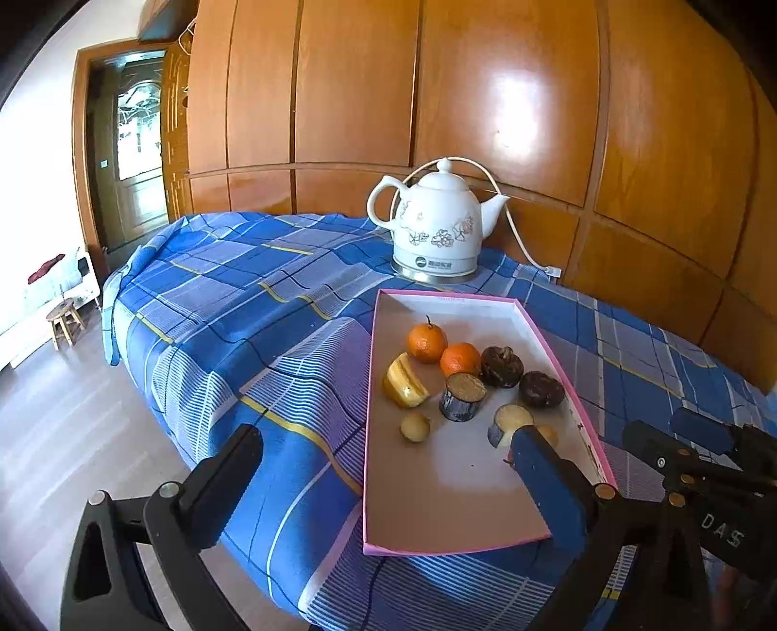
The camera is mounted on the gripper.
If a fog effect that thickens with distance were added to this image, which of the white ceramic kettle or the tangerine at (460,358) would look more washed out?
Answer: The white ceramic kettle
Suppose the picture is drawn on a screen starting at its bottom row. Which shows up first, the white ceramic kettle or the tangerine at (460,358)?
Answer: The tangerine
